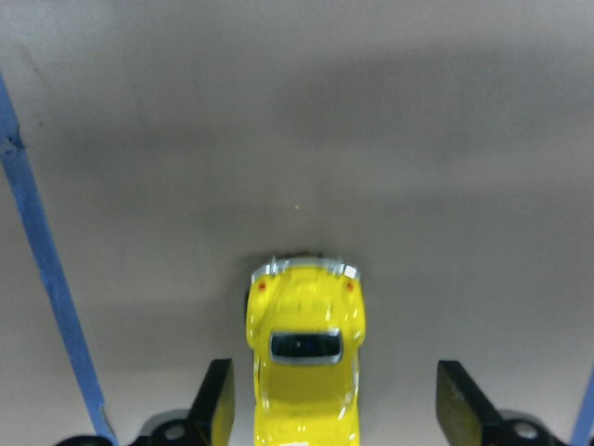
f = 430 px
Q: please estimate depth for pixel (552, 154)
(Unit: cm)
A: About 16.2 centimeters.
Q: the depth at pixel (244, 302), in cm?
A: About 18.8 centimeters.
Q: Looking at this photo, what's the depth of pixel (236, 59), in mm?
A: About 147 millimeters.
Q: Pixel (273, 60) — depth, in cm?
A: About 14.7 centimeters.
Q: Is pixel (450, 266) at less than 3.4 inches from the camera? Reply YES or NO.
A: NO.
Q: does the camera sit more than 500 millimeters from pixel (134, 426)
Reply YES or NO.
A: NO.
